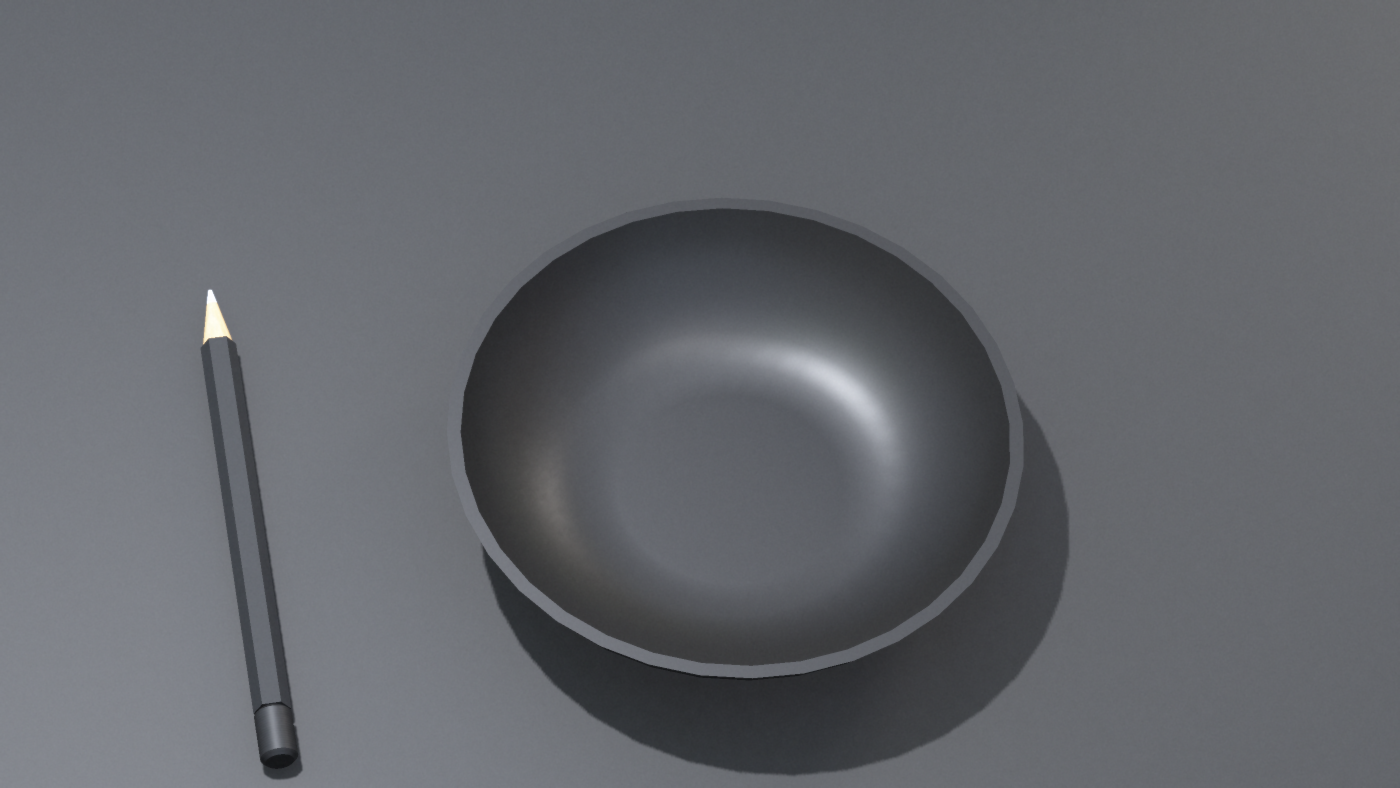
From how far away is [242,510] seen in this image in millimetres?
885

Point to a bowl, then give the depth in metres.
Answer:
(735,438), 0.906 metres

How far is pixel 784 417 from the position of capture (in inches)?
35.83

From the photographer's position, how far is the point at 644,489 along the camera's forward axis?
0.897 metres

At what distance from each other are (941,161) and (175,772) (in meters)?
0.240

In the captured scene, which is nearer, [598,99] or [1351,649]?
[1351,649]

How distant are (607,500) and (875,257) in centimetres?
8.3

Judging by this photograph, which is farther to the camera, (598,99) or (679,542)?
(598,99)

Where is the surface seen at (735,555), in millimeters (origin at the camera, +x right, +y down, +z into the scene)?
(8, 36, 888)

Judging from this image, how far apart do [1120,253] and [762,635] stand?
141mm

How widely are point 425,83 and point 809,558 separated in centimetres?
16.2

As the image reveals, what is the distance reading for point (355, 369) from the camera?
91.7 centimetres

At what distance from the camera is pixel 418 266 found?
0.934 metres

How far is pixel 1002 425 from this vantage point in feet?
2.904

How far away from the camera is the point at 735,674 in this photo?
0.843m

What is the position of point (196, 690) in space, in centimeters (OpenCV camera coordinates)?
(-10.9, 6.4, 86.7)

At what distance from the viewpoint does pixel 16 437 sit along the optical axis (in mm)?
902
